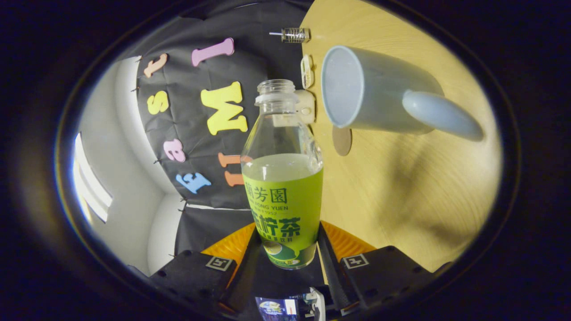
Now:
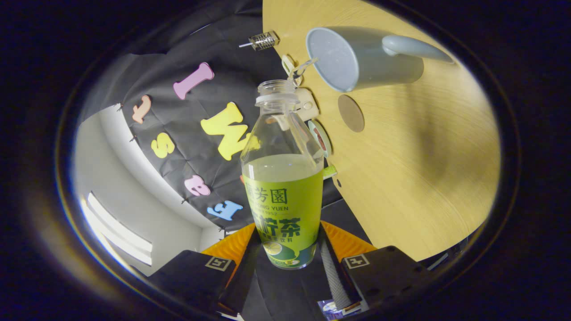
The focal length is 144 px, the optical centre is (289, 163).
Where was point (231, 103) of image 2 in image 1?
[236, 82]
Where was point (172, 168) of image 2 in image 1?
[158, 127]
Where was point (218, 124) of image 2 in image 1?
[217, 98]
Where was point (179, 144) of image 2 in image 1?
[173, 106]
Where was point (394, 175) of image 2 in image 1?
[355, 206]
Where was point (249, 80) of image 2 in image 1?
[262, 67]
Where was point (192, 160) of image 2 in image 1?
[179, 124]
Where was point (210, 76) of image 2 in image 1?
[230, 52]
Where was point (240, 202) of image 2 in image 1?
[209, 178]
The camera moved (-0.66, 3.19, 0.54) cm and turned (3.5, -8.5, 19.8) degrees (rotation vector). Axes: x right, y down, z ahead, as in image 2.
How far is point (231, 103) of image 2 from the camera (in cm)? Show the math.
Same point in image 1: (236, 82)
Lens distortion: too large to triangulate
Depth ≈ 68.8 cm
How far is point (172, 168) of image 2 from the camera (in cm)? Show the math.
Same point in image 1: (158, 127)
Lens distortion: too large to triangulate
Depth ≈ 89.3 cm
